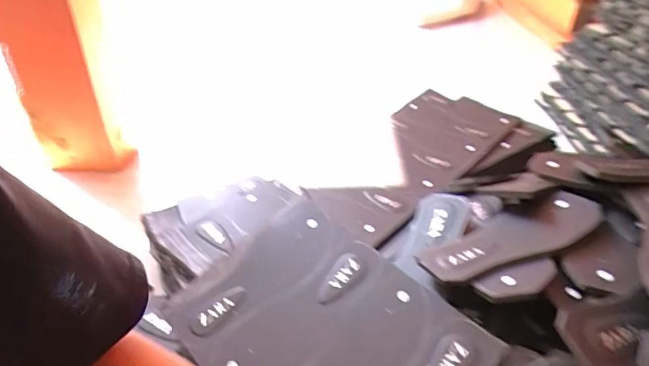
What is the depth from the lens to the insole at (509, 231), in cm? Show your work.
Edges: (425, 269), (600, 205)
Real size across the line of sight ≈ 24.5 cm
Size in the image = √((600 - 425)² + (269 - 205)²) = 186 px
Focal length ≈ 440 px
Depth = focal length · real size / size in the image = 440 · 24.5 / 186 = 58.0 cm
